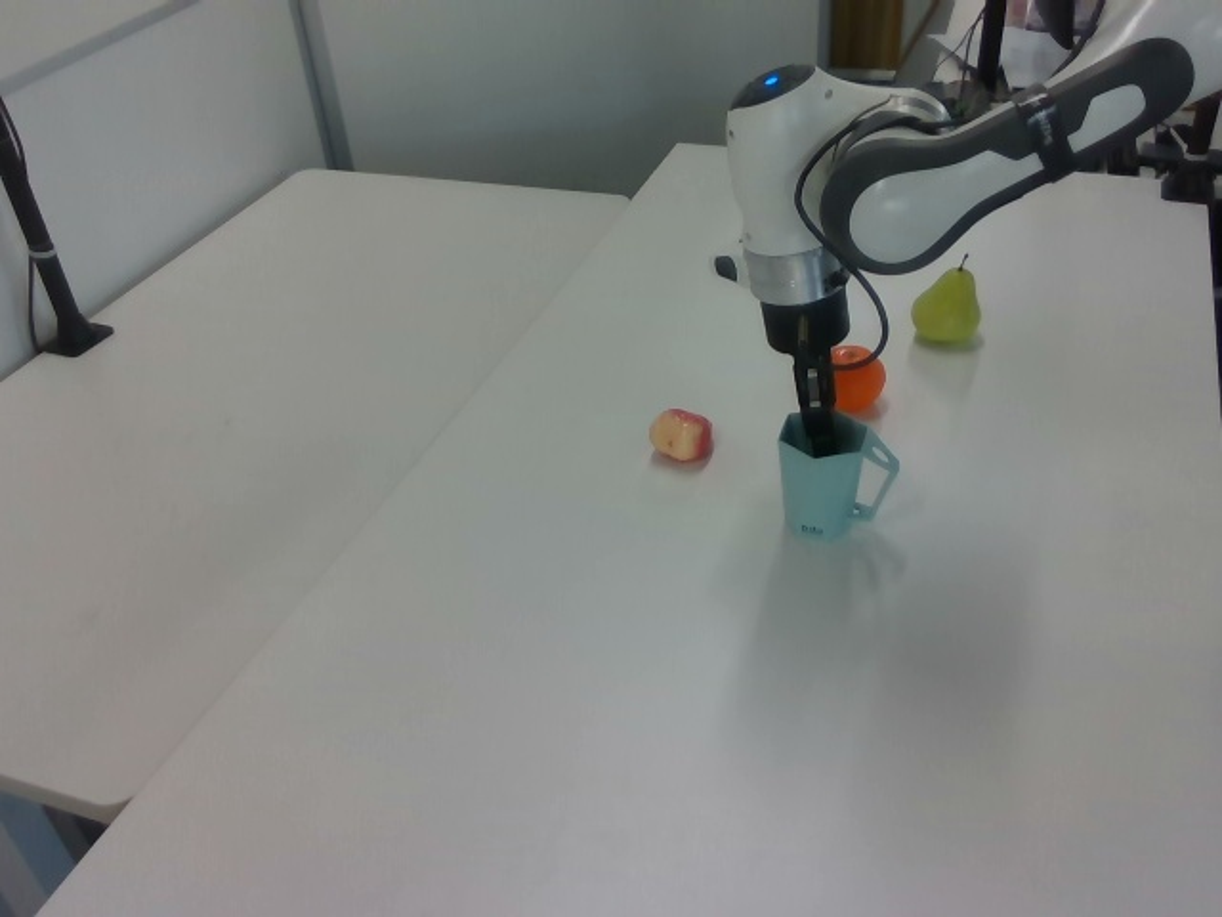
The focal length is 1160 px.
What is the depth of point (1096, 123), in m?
0.790
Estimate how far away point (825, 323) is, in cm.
99.8
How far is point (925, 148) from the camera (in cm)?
81.8
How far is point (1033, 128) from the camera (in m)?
0.795
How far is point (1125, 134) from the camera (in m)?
0.797
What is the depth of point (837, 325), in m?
1.005
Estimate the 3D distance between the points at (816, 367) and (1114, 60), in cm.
34.3
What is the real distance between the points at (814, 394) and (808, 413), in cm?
1.7
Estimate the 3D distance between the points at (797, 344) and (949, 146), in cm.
24.2
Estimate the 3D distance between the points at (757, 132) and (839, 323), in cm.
19.0
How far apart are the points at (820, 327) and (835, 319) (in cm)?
1.6
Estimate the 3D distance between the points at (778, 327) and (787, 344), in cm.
1.7
